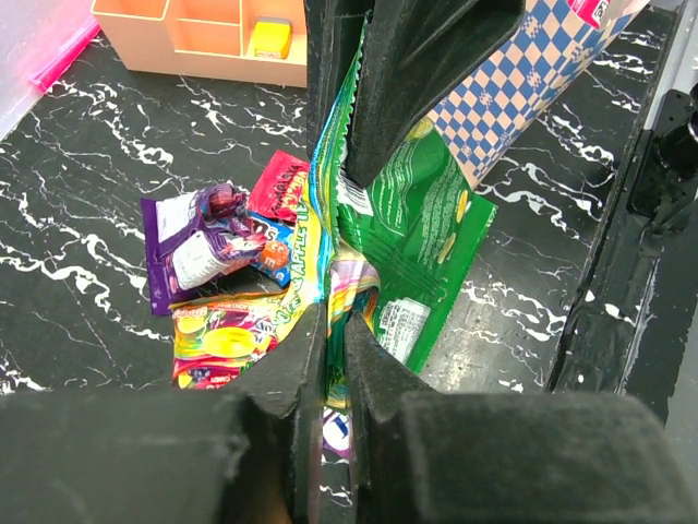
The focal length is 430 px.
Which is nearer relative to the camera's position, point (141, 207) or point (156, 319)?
point (156, 319)

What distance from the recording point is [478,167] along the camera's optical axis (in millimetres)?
395

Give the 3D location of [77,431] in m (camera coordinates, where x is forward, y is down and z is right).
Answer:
(0.032, 0.012, -0.020)

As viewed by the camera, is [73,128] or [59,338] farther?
[73,128]

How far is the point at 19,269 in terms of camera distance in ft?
1.56

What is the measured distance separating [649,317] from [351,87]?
0.51 m

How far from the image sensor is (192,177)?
51.6cm

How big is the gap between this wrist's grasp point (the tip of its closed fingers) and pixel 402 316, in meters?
0.06

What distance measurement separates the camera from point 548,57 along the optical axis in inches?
10.85

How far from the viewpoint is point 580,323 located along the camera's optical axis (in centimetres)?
47.8

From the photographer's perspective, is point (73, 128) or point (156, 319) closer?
point (156, 319)

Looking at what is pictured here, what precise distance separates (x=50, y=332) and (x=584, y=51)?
543 millimetres

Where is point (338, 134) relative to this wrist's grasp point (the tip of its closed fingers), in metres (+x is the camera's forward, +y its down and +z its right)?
(-0.023, -0.057, 0.001)

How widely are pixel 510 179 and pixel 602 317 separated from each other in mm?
192

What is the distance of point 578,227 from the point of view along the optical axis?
512 mm

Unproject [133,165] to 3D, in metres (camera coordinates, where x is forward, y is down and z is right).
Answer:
(0.519, -0.121, -0.253)

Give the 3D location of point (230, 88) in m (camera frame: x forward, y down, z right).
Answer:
(0.555, -0.229, -0.144)

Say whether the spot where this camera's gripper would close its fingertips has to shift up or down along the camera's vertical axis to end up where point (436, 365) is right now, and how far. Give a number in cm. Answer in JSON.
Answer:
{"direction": "down", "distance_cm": 8.9}

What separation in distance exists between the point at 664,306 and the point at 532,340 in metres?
0.16

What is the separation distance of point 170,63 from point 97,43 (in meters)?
0.12

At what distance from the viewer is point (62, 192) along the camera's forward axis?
1.660ft

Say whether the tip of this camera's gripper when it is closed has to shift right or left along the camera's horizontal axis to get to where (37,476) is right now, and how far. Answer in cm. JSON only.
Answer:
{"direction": "left", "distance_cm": 1.9}

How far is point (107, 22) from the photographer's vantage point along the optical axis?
48.6 cm

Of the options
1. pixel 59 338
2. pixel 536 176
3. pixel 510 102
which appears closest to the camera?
pixel 510 102

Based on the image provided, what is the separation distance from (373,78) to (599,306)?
47.4 cm

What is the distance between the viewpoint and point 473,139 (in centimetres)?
37.7

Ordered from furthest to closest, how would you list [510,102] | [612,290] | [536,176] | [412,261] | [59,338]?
[536,176] → [612,290] → [59,338] → [510,102] → [412,261]
